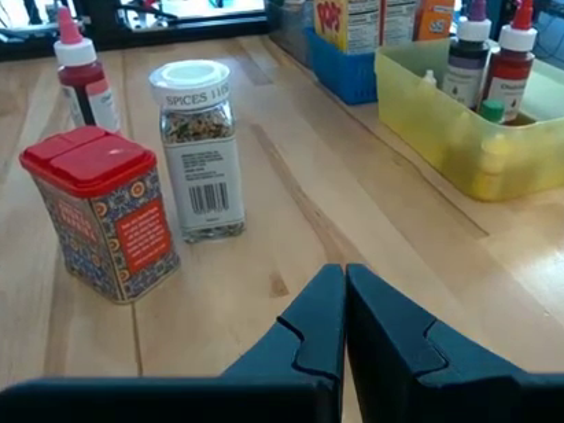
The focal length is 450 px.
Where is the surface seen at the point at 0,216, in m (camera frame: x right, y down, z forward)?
(-0.203, 0.004, 0.334)

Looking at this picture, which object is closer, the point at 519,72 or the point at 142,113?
the point at 519,72

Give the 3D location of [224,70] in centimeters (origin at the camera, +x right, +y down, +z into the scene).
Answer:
(-3.2, -7.9, 25.5)

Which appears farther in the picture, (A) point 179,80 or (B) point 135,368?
(A) point 179,80

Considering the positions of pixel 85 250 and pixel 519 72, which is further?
pixel 519 72

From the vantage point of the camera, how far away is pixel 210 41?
0.665m

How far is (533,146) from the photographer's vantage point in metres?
0.297

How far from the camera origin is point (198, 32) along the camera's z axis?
0.664m

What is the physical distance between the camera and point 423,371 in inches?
2.34

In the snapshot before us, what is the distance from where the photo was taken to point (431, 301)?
253mm

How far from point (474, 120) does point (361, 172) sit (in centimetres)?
9.9

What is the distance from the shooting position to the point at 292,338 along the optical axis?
2.71 inches

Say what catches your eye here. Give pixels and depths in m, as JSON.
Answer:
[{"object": "spice jar", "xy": [199, 146], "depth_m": 0.261}, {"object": "red paprika tin", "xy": [99, 214], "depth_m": 0.225}]

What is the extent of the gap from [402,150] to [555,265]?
16.4 centimetres

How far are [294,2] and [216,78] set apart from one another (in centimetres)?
38.0

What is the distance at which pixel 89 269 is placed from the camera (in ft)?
0.859

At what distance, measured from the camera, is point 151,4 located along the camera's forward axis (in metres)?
0.646

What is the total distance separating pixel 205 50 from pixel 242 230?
41.3cm
